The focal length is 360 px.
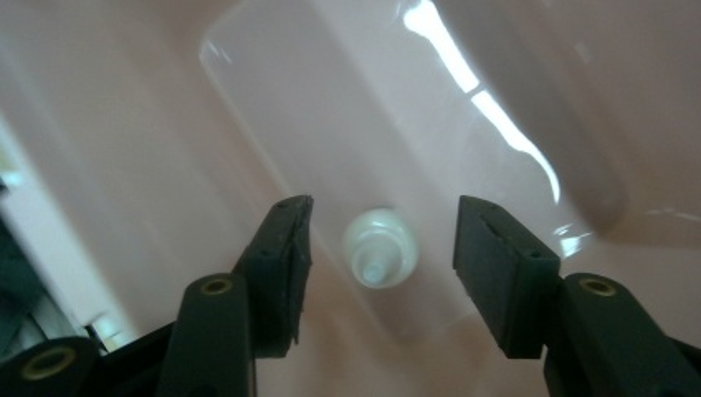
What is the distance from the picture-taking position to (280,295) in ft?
0.238

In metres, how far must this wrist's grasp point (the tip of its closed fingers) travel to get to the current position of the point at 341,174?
0.085

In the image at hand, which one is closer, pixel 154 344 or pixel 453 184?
pixel 154 344

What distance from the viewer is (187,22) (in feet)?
0.590

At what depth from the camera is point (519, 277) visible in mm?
71

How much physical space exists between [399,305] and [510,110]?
0.382 ft

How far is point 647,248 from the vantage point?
17.7 centimetres

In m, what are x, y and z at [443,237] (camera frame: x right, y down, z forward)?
(0.049, 0.021, 0.189)

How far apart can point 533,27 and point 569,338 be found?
158 mm

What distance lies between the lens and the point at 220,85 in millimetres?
199

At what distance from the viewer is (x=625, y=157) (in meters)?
0.175

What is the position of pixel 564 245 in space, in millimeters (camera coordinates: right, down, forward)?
(109, 24, 181)

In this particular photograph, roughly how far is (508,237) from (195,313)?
6.4cm

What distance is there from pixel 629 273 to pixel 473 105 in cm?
11.5

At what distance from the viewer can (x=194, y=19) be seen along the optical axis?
7.18 inches

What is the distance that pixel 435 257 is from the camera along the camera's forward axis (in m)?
0.190

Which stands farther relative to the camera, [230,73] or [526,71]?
[230,73]

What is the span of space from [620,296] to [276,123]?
170mm

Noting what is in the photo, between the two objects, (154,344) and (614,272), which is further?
(614,272)

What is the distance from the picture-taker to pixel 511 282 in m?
0.073

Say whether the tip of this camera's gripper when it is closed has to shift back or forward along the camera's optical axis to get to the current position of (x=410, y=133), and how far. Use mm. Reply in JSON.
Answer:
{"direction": "forward", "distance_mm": 75}

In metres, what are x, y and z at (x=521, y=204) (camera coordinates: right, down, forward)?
(0.087, 0.003, 0.182)

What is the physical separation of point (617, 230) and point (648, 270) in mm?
25

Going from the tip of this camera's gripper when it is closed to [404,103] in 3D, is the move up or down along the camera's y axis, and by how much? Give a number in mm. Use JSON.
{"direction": "up", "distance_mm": 56}

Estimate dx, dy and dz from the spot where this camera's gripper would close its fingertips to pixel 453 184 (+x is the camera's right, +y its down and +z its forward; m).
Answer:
(0.045, -0.014, 0.074)
